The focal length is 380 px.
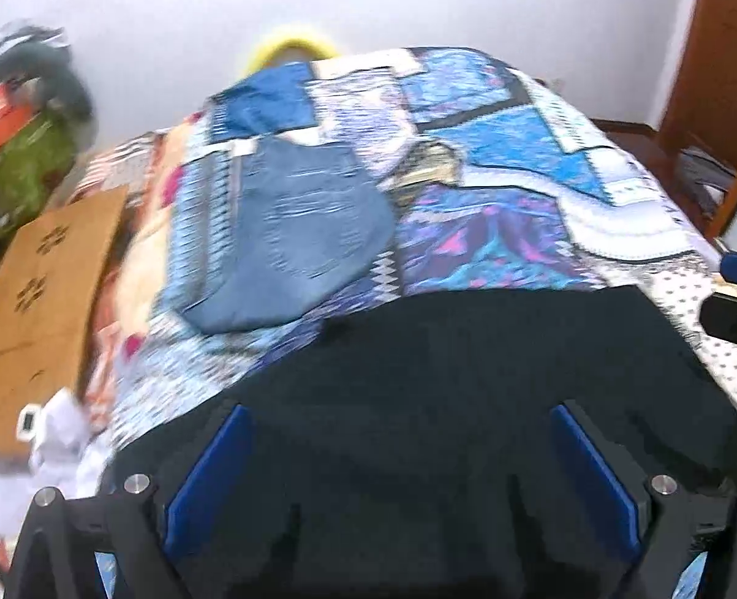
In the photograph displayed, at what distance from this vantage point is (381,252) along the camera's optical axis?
1.115ft

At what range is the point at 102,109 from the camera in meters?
1.11

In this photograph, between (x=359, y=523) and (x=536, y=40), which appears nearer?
(x=359, y=523)

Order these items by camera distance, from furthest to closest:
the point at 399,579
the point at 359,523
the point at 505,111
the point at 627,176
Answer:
the point at 505,111, the point at 627,176, the point at 359,523, the point at 399,579

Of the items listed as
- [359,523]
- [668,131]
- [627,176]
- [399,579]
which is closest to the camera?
[399,579]

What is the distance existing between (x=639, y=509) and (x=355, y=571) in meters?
0.14

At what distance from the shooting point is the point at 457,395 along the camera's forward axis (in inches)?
8.25

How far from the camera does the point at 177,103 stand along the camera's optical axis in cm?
122.6

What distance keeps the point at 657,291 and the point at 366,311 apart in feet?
1.18

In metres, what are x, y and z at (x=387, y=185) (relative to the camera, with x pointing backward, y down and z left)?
(-0.503, -0.157, -0.025)

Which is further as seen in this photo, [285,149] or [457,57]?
[457,57]

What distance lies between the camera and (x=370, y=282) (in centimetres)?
32.4

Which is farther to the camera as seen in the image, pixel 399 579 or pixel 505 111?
pixel 505 111

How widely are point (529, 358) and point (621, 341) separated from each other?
3.12 inches

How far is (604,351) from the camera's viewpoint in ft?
0.72

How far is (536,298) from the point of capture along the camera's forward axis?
0.25 meters

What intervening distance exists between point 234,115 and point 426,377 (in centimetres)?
60.9

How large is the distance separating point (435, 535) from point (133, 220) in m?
0.76

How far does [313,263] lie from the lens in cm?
41.8

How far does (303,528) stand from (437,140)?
46.9 centimetres

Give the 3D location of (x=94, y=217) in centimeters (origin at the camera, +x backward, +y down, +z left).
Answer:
(-54.3, -14.7, 50.5)

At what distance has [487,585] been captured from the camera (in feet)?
0.42

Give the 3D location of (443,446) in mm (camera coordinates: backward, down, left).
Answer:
(-191, 80, -40)
